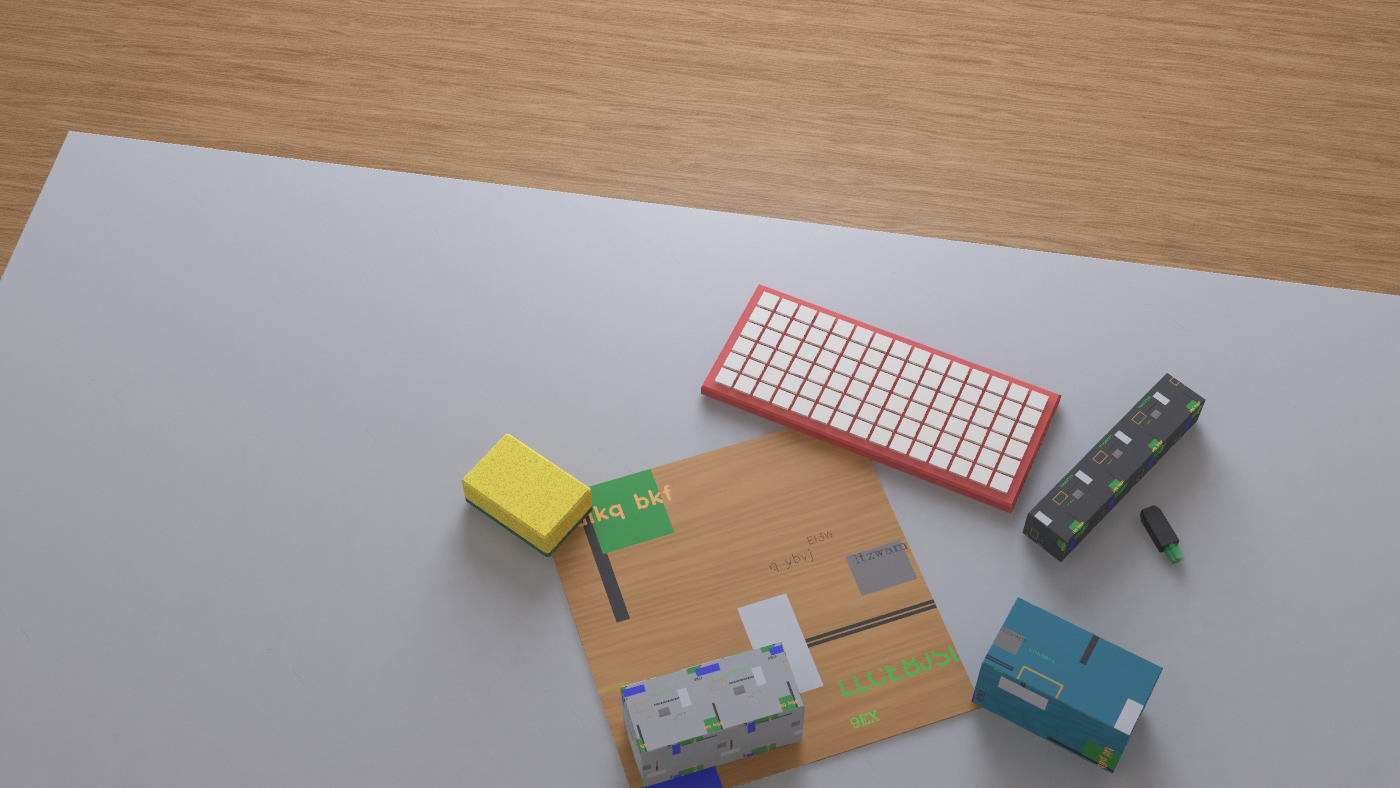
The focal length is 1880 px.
nearest pick (the keyboard @ (x=883, y=397), the box @ (x=712, y=713)): the box
distance camera to pixel (x=1087, y=756): 1.5 metres
distance from camera to pixel (x=679, y=524): 1.6 metres
pixel (x=1140, y=424) distance to camera: 1.7 metres
pixel (x=760, y=618) camera depth: 1.6 metres
pixel (x=1038, y=398) camera depth: 1.7 metres
pixel (x=654, y=735) camera distance: 1.5 metres
